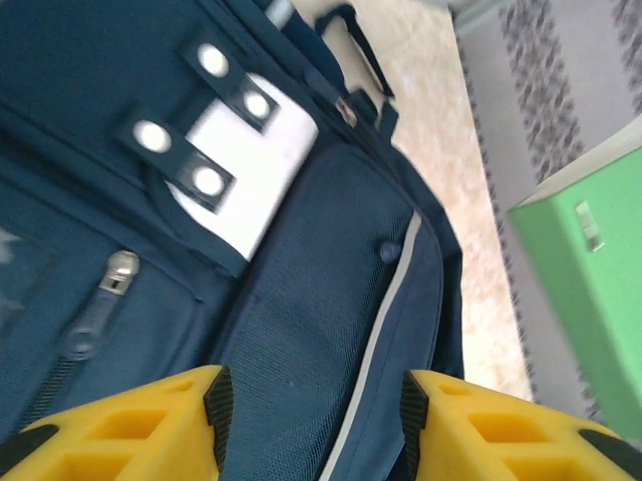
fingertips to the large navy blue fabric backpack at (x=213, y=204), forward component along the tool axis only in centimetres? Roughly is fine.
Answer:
12 centimeters.
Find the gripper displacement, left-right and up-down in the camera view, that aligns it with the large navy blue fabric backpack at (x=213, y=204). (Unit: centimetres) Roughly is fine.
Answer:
5 centimeters to the left; 0 centimeters up.
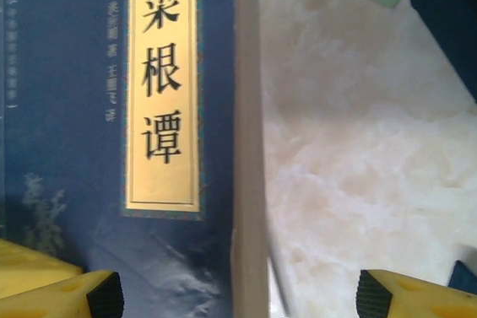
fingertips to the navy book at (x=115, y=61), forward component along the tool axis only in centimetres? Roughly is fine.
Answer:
5 centimeters.
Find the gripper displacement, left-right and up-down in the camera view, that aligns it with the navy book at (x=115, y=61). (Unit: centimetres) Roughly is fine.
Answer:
4 centimeters to the left; 5 centimeters up.
